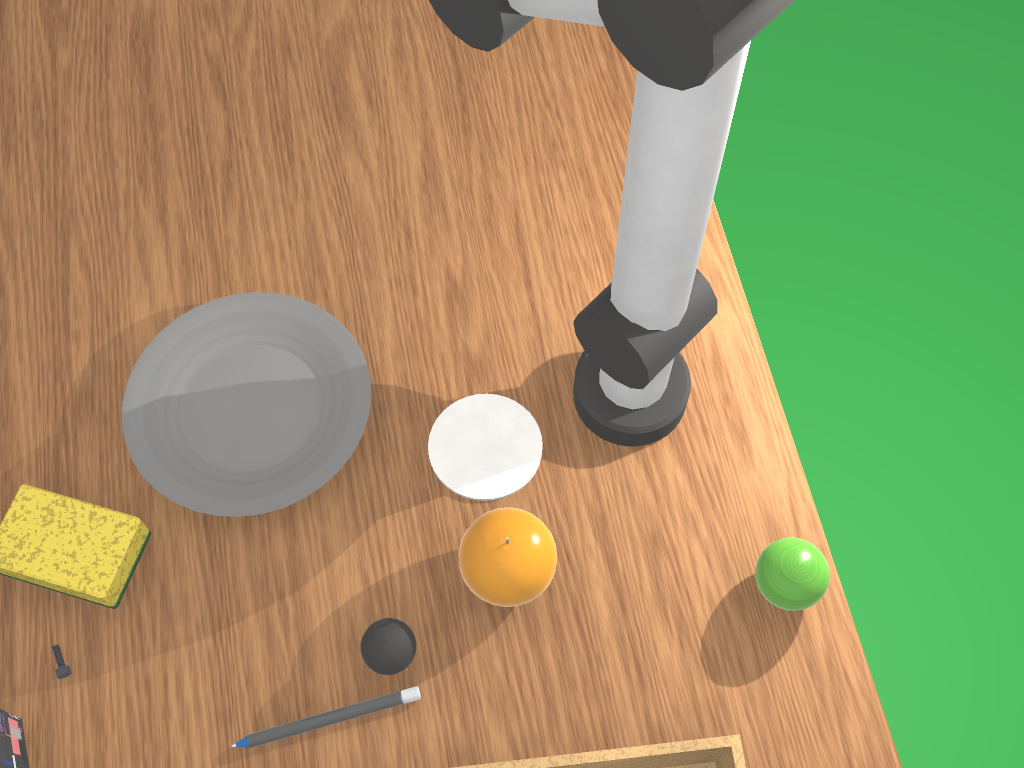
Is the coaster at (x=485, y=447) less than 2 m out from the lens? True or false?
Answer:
True
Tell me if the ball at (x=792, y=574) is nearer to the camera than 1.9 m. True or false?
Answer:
True
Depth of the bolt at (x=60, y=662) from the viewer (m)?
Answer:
0.89
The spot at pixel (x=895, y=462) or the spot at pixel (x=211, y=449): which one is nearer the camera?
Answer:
spot at pixel (x=211, y=449)
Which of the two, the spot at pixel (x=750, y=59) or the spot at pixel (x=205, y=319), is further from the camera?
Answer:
spot at pixel (x=750, y=59)
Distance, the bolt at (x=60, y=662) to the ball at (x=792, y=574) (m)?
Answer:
0.57
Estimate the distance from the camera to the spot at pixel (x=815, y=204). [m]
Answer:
2.00
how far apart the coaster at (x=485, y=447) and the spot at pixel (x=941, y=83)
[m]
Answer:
1.52
